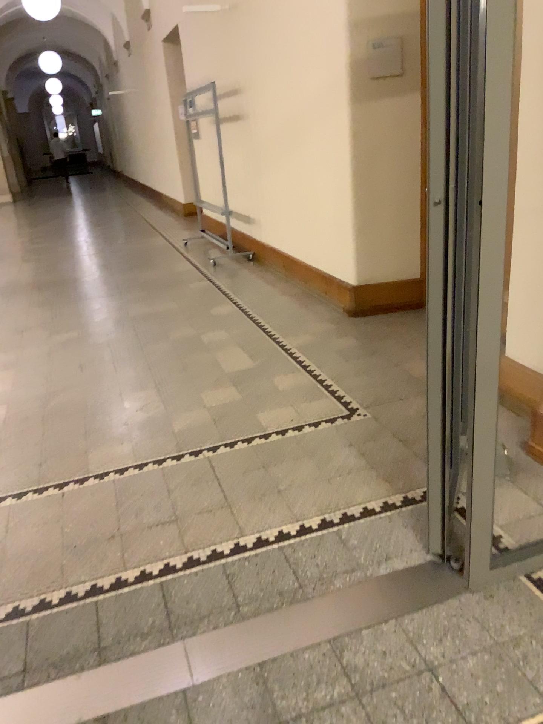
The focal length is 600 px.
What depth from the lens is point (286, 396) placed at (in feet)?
10.3

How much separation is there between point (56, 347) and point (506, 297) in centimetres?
336

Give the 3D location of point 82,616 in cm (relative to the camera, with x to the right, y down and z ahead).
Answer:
(-56, 78, 178)

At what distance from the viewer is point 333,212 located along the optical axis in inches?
171

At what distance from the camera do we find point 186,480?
8.05 ft

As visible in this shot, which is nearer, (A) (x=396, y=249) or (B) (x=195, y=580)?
(B) (x=195, y=580)

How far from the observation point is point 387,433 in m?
2.65

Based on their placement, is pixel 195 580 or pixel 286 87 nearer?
pixel 195 580

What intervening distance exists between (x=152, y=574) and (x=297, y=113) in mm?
3765

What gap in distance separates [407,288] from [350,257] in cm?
48

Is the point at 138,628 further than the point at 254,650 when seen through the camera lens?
Yes

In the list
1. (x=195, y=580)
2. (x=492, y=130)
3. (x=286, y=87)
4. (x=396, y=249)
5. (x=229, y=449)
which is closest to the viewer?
(x=492, y=130)

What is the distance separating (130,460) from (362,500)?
1.05m

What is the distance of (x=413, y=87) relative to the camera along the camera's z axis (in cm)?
384

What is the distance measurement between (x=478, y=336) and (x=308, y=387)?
5.72 ft

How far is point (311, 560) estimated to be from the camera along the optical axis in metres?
1.93

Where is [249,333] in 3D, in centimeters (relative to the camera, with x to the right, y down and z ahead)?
(-15, -14, 410)

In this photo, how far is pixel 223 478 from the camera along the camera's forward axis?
245 centimetres

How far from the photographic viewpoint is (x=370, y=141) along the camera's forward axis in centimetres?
391

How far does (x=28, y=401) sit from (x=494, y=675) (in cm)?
271

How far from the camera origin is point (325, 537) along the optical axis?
2029 mm

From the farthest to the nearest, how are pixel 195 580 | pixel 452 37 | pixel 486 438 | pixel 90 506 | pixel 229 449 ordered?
1. pixel 229 449
2. pixel 90 506
3. pixel 195 580
4. pixel 452 37
5. pixel 486 438

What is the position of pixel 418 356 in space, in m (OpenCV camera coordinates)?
(0.85, 0.01, 3.44)
